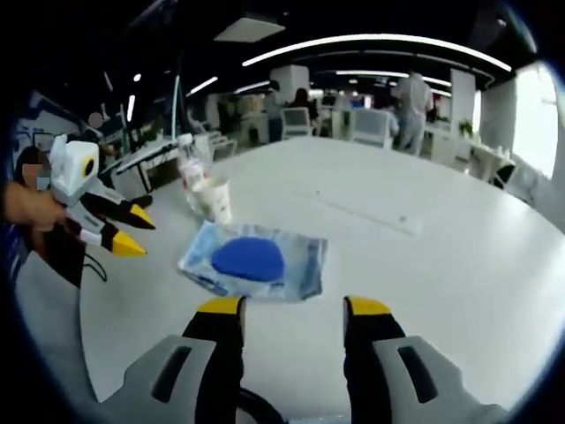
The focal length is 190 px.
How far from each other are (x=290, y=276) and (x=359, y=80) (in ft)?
11.499

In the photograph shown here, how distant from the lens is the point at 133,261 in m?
0.260

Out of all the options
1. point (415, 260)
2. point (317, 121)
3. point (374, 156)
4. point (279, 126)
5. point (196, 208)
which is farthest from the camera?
point (279, 126)

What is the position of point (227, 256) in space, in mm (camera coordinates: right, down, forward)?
(-93, 61, 257)

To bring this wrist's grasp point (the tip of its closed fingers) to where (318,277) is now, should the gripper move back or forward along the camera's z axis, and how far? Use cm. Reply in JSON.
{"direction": "forward", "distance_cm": 8.2}

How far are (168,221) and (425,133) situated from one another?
303.0 cm

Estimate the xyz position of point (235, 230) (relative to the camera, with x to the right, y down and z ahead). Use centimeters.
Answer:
(-9.5, 2.6, 30.9)

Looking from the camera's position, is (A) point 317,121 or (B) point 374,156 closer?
(B) point 374,156

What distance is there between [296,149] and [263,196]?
0.432 metres

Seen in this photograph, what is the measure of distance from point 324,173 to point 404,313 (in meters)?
0.427

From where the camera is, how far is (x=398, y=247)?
259mm

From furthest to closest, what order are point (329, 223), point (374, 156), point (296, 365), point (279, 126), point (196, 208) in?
point (279, 126) → point (374, 156) → point (196, 208) → point (329, 223) → point (296, 365)

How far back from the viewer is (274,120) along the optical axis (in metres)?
3.055

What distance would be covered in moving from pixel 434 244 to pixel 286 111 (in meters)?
2.790

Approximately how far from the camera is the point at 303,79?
4.262 m

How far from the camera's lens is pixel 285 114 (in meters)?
2.550

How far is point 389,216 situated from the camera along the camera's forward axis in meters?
0.329

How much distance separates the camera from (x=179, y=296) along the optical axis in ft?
0.683

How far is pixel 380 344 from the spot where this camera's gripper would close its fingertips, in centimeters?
7.5

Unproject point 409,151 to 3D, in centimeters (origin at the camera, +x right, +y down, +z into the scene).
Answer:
(158.4, -85.2, 204.5)

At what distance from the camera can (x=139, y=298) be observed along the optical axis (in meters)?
0.195

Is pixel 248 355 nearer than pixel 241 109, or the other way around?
pixel 248 355

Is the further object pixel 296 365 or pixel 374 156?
pixel 374 156

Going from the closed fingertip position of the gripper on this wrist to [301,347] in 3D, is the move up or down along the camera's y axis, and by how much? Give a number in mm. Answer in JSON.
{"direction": "down", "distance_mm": 80}

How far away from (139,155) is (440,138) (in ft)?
10.268

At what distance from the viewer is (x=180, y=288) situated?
0.722 ft

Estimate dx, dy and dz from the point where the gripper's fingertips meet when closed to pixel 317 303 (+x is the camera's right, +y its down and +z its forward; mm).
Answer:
(19, 48, 72)
